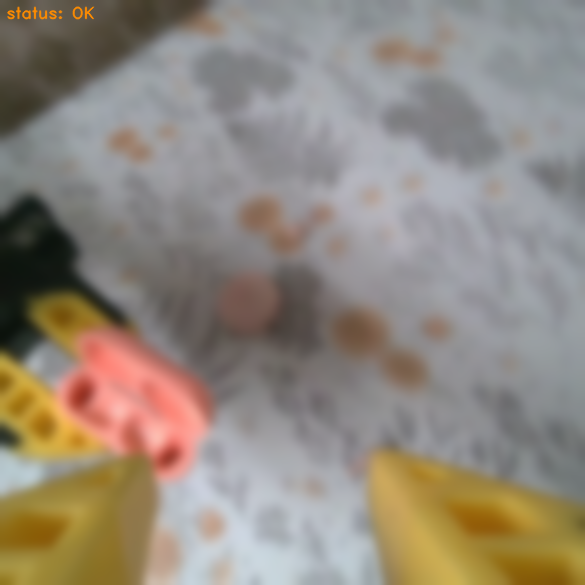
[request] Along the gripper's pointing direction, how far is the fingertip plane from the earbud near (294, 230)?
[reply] ~32 centimetres
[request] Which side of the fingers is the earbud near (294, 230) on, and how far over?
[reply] right by 3 centimetres
